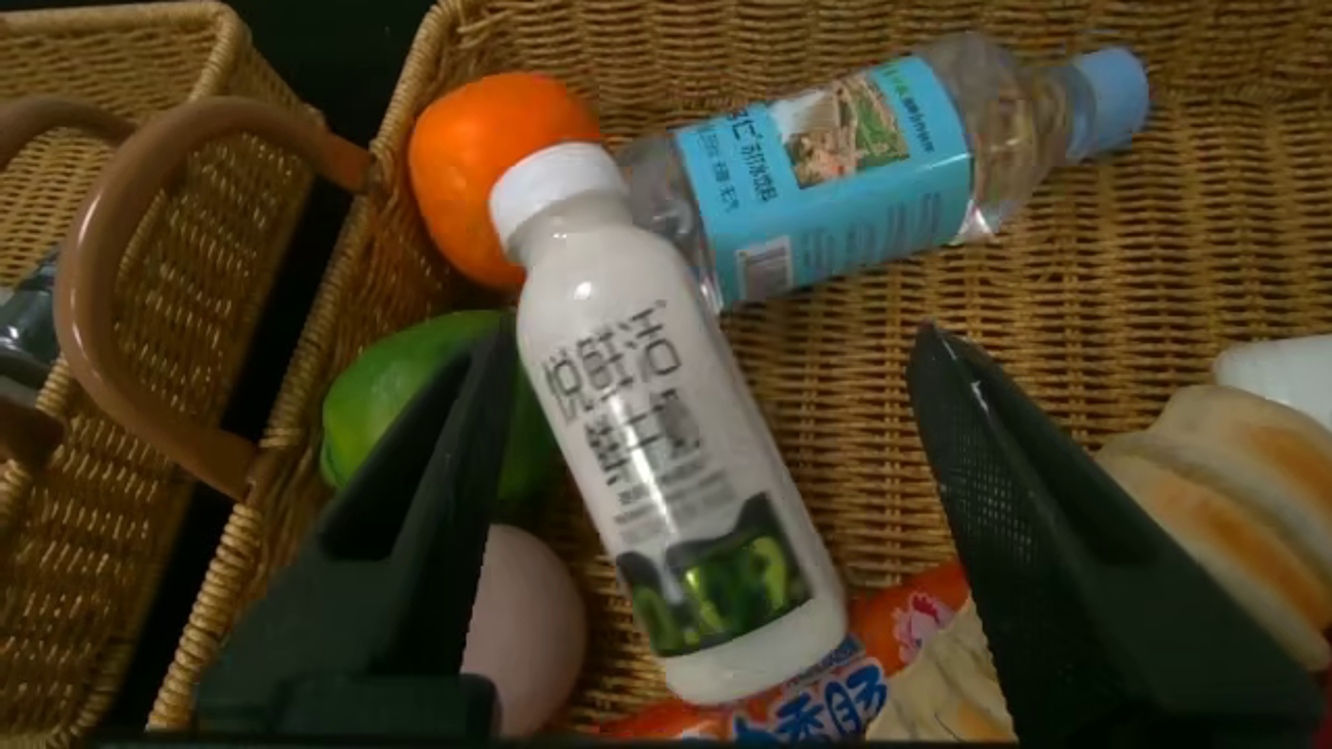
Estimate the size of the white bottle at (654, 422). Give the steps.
Real size: about 15.6 cm
Edges: (528, 157), (778, 683)
Size in the image = sqrt((778 - 528)^2 + (683 - 157)^2) = 582 px
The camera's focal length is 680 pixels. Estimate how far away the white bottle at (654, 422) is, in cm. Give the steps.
Depth = focal length * real size / size in the image = 680 * 15.6 / 582 = 18.2 cm
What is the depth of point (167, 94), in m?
0.34
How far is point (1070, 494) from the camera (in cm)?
8.8
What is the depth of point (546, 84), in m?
0.24
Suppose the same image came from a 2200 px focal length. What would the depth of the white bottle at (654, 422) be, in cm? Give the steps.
Depth = focal length * real size / size in the image = 2200 * 15.6 / 582 = 59.0 cm
